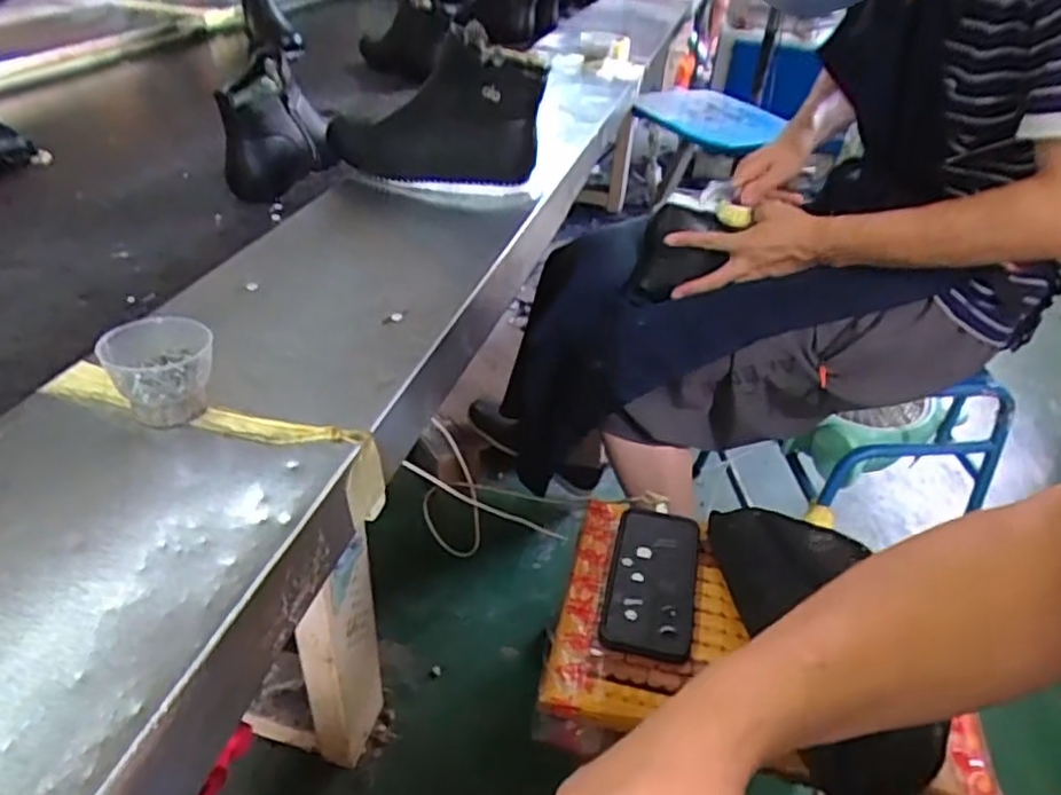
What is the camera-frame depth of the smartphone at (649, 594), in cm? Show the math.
Edges: (665, 514), (641, 657)
Physical size parallel to the image plane ≈ 13.8 cm
Size in the image = √((665 - 641)² + (657 - 514)²) = 145 px
Focal length ≈ 740 px
Distance from the camera = focal length × physical size / size in the image = 740 × 13.8 / 145 = 70.4 cm
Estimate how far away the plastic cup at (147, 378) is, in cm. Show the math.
Edges: (94, 353), (213, 353)
Physical size parallel to the image plane ≈ 7.6 cm
Size in the image = 213 - 94 = 119 px
Distance from the camera = focal length × physical size / size in the image = 740 × 7.6 / 119 = 47.3 cm
